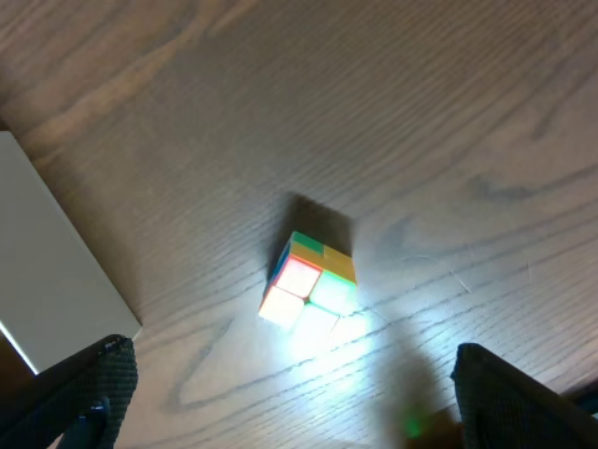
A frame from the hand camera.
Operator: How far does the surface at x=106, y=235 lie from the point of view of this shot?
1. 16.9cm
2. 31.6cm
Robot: 2
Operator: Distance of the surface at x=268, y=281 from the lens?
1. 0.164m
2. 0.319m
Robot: 2
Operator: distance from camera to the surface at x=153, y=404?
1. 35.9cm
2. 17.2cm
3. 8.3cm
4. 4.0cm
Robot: 1
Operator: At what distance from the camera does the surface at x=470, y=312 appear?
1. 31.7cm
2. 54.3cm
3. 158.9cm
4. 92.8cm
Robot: 1
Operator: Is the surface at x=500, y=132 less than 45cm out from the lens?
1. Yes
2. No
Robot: 1
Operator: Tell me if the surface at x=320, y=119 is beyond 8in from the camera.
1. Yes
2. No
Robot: 1
